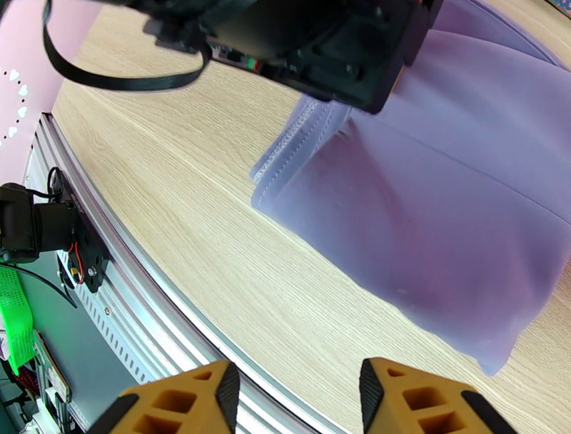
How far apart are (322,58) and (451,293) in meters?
0.161

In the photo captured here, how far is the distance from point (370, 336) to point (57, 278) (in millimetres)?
463

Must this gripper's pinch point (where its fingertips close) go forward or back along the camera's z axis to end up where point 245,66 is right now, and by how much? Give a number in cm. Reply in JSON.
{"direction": "forward", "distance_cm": 2.0}

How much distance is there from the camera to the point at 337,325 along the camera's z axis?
0.202 metres

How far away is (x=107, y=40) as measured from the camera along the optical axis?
0.298 m

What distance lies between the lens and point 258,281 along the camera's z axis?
0.728ft

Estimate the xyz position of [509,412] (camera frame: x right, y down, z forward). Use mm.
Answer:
(175, 153, 152)

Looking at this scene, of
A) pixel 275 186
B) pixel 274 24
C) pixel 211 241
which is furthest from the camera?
pixel 211 241

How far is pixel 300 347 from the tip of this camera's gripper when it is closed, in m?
0.130

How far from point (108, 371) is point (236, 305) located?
0.890 feet

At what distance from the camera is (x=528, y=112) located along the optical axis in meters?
0.145

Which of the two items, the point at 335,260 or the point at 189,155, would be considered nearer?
the point at 335,260

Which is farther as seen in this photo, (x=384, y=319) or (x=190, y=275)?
(x=190, y=275)

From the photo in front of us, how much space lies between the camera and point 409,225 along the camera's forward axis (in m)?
0.182

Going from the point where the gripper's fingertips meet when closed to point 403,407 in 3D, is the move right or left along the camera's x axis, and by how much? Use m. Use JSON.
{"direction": "right", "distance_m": 0.025}

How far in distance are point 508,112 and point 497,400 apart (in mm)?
213

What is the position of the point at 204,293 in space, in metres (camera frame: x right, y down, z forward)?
(-0.076, 0.057, 0.241)

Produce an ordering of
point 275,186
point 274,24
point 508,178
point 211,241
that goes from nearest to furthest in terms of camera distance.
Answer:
1. point 274,24
2. point 508,178
3. point 275,186
4. point 211,241

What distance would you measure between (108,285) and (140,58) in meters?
0.267

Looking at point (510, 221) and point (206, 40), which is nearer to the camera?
point (206, 40)

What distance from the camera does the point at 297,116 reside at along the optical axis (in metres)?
0.204

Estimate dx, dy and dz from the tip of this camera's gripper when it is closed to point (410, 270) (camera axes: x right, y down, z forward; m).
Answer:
(0.072, -0.020, 0.092)

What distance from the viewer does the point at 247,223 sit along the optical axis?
0.223 m

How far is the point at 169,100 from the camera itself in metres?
0.248

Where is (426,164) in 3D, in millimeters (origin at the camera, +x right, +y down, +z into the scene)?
(84, -38, 176)

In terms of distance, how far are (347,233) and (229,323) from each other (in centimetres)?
12.1

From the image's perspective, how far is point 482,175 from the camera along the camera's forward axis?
163 millimetres
